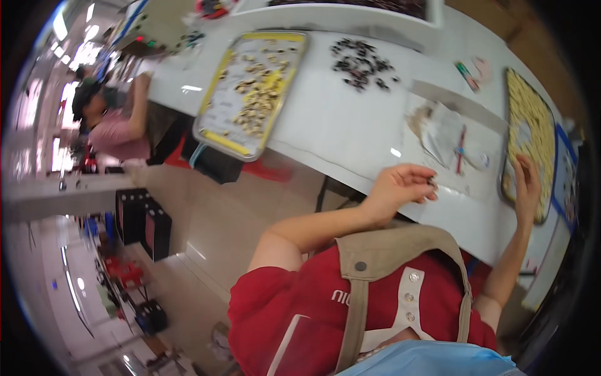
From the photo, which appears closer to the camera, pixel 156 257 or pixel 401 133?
pixel 401 133

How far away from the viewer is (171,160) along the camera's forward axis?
0.98 metres

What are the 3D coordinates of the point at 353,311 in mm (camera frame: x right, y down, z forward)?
(53, 118, 156)

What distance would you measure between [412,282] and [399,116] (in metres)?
0.29

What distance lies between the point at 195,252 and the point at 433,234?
7.714 ft

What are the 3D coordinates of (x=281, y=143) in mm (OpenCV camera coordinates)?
(-37, -99, 399)

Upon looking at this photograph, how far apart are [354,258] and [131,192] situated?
2739 mm

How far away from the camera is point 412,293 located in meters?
0.19

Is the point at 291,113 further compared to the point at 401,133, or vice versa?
the point at 291,113

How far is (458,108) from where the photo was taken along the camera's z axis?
0.26 m

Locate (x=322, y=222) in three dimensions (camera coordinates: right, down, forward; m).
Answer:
(0.039, 0.052, 0.308)

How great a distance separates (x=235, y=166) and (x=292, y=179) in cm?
51.7

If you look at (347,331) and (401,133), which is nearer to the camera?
(347,331)

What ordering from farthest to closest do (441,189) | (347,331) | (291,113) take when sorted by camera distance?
1. (291,113)
2. (441,189)
3. (347,331)

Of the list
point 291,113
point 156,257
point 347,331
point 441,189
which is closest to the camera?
point 347,331

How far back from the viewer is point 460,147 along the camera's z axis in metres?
0.27

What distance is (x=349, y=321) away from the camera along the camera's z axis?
5.76 inches

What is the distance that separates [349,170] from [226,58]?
18.38 inches

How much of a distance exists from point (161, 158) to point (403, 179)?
4.034 feet

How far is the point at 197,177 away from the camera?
1.63 m

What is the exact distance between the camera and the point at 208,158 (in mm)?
752

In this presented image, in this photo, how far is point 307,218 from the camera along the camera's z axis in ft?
1.05

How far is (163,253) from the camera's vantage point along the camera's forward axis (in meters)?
1.78
